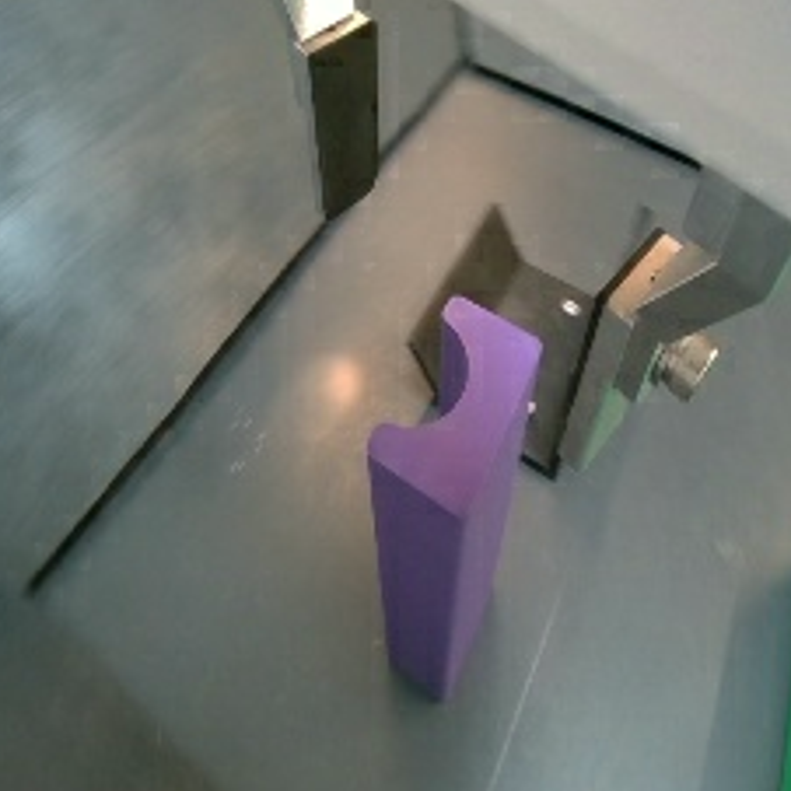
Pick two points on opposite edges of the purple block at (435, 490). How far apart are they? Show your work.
Physical size: about 15.3 cm
Endpoints: (399, 668), (474, 305)
Apparent size = sqrt((474 - 399)^2 + (668 - 305)^2) = 371 px
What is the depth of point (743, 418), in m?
0.36
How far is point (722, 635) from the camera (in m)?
0.29
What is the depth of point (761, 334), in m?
0.39
